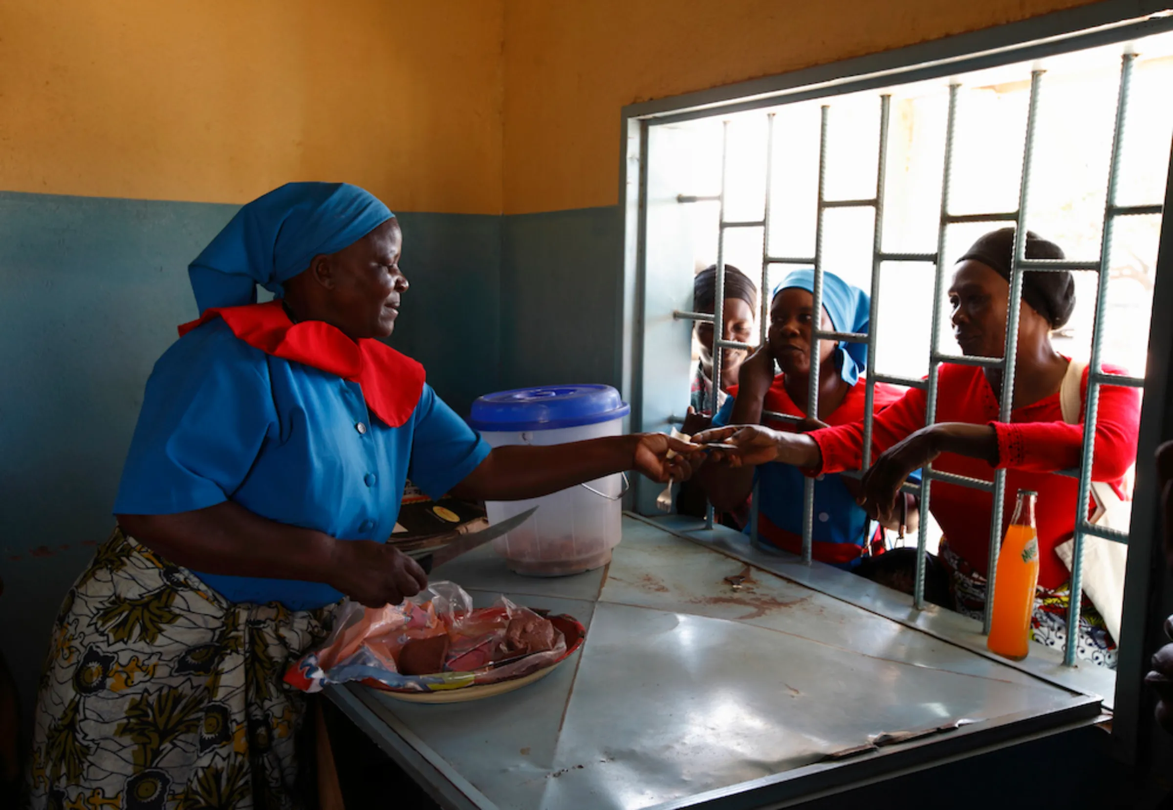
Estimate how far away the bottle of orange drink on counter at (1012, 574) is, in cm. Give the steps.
Edge pixels: (1026, 489), (1006, 657)
Actual span ~ 33.6 cm
Apparent span = sqrt((1026 - 1006)**2 + (657 - 489)**2) = 169 px
Focal length ~ 900 px
Depth = focal length * actual span / apparent span = 900 * 33.6 / 169 = 178.9 cm
